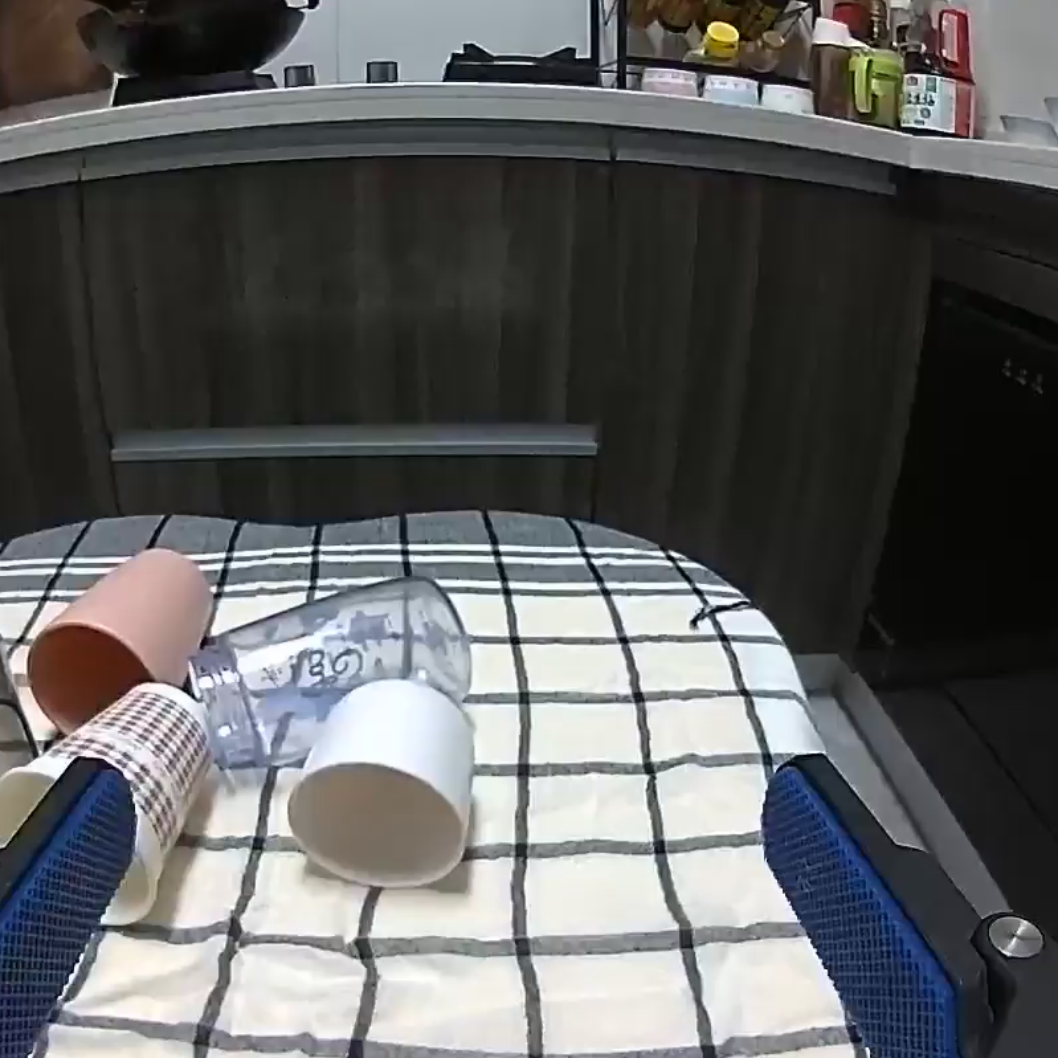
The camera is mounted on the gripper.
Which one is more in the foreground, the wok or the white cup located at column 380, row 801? Comparing the wok and the white cup located at column 380, row 801, the smaller distance from the camera belongs to the white cup.
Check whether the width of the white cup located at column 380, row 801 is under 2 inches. no
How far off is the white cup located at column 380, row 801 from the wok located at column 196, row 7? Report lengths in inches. The real-world distance between the wok located at column 196, row 7 and the white cup located at column 380, row 801 is approximately 40.1 inches.
